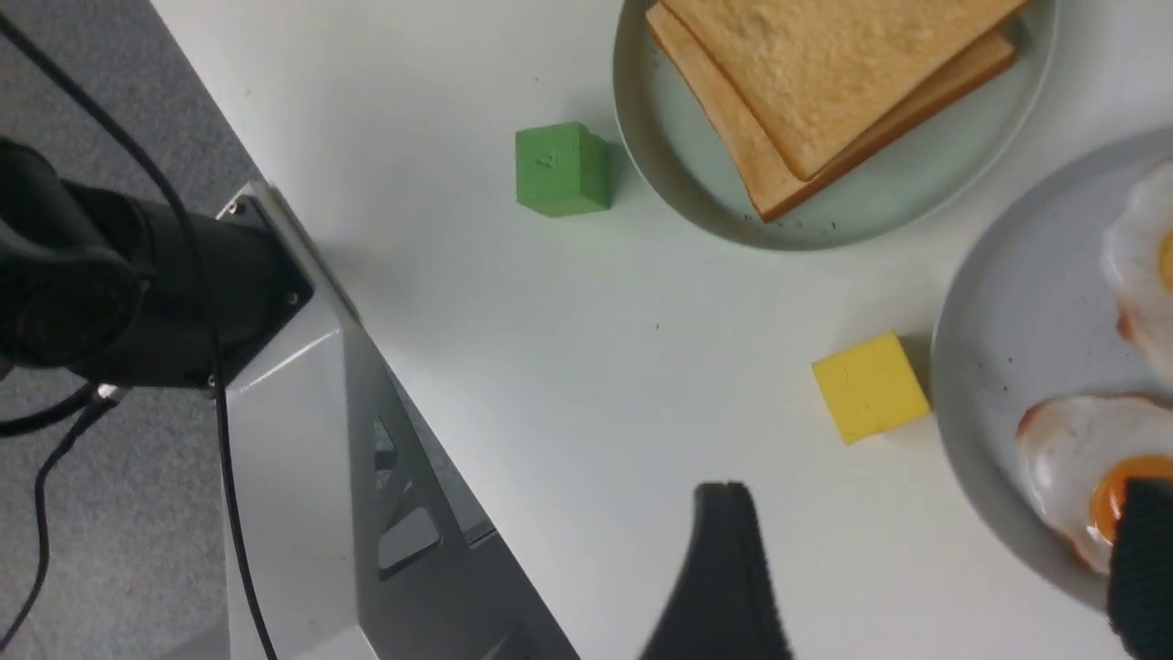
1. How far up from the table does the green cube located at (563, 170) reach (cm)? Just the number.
3.7
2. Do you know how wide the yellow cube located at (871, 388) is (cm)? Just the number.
3.5
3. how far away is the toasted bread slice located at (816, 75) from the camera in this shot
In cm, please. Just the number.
33.5
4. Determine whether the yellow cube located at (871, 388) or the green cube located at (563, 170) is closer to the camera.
yellow cube
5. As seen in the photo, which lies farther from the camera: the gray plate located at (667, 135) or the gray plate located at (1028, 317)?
gray plate located at (667, 135)
